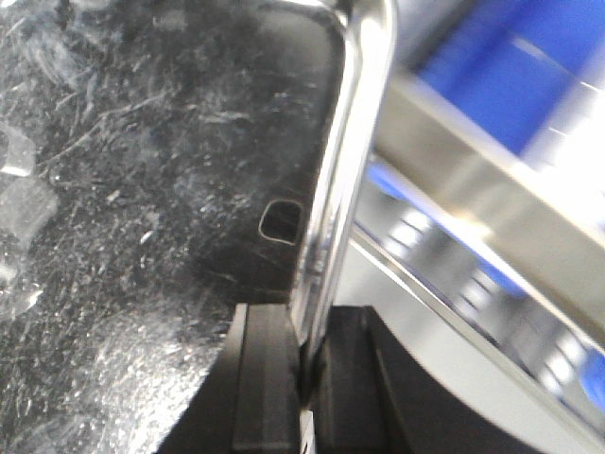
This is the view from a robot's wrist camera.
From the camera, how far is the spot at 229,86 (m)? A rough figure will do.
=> Approximately 0.13 metres.
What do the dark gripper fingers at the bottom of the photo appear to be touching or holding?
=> A shiny, pale, raised edge or strip
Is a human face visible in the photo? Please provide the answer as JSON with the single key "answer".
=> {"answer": "no"}
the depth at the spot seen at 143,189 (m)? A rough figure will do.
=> Approximately 0.13 metres.
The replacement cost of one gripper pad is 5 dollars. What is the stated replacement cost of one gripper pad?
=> 5 dollars
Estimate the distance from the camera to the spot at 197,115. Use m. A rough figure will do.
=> Approximately 0.13 metres.
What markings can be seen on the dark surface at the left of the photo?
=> Pale scratches and specks
